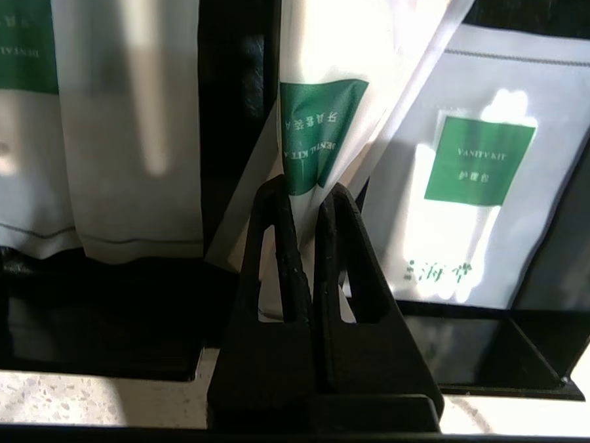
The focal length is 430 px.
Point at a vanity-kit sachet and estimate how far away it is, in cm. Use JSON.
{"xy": [475, 167], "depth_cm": 13.7}
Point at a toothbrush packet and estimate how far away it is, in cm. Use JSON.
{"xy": [322, 128], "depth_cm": 11.9}
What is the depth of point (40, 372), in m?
0.126
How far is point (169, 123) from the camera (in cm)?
12.8
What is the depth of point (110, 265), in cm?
15.7
